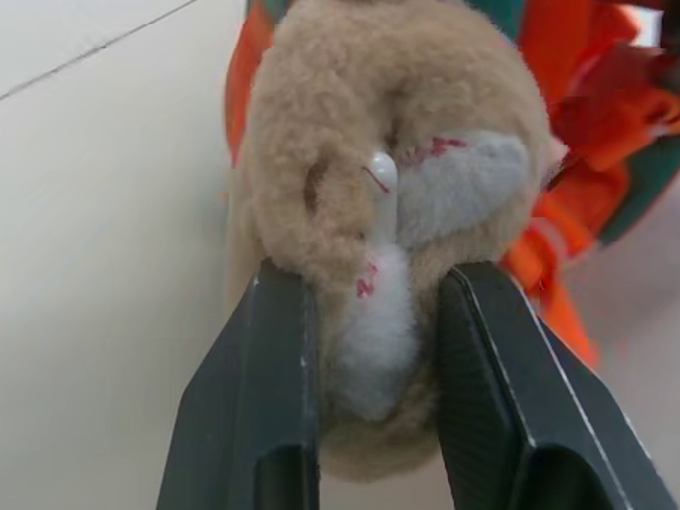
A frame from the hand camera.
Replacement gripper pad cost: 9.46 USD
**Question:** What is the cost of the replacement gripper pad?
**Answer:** 9.46 USD

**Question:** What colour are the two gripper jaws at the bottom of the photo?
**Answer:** Dark grey or black

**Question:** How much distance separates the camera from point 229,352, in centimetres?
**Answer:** 6.9 cm

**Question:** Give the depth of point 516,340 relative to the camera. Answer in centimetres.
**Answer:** 7.1 cm

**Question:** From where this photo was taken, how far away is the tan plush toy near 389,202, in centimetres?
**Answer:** 8.2 cm

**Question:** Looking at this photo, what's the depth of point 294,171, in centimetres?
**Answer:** 8.0 cm

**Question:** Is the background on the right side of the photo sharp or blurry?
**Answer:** Blurry

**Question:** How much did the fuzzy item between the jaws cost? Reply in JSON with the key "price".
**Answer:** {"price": "can't tell from the photo"}

